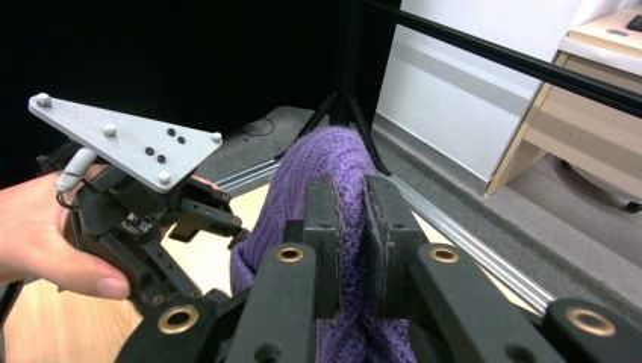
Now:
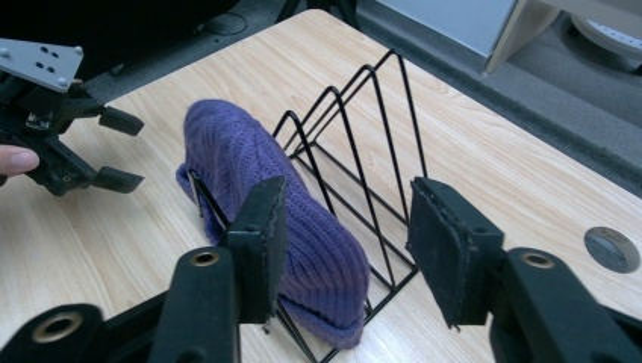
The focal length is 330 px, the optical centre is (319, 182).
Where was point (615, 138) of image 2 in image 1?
[611, 272]
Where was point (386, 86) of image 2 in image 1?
hidden
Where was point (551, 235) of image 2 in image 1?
out of view
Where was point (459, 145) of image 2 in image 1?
hidden
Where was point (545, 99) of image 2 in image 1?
[542, 225]
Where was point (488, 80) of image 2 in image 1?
[488, 202]
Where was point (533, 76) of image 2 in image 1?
[531, 202]
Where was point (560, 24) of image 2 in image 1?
[553, 157]
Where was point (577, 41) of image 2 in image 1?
[569, 173]
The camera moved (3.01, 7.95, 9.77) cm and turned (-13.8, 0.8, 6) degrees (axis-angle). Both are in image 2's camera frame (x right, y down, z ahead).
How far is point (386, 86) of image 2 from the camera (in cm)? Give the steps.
Same point in image 1: hidden, so can't triangulate
Depth by eye ≈ 46.2 cm
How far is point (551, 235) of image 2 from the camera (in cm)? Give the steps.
Same point in image 1: out of view, so can't triangulate
Depth by eye ≈ 33.3 cm
